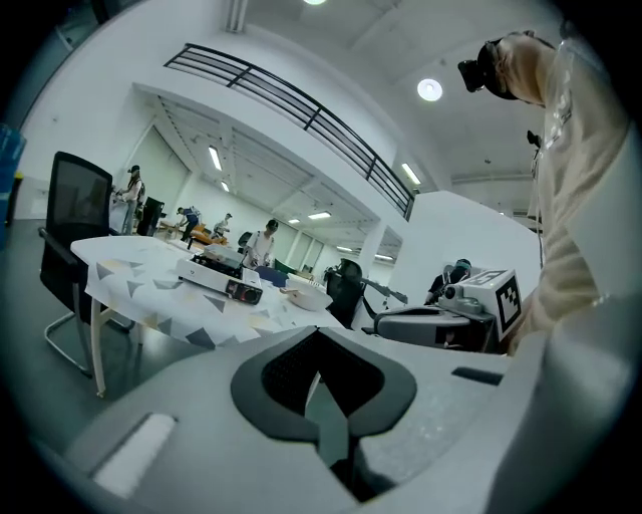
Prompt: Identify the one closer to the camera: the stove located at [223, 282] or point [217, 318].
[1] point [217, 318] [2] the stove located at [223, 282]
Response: [1]

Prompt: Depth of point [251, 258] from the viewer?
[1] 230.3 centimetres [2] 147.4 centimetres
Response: [1]

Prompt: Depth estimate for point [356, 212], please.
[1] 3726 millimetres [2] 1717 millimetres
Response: [1]

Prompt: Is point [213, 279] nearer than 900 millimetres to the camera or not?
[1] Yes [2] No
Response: [1]

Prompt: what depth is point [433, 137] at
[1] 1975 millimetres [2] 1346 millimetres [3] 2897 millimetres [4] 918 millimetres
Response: [3]

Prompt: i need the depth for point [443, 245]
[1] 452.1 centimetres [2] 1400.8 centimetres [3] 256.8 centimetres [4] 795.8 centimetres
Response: [3]

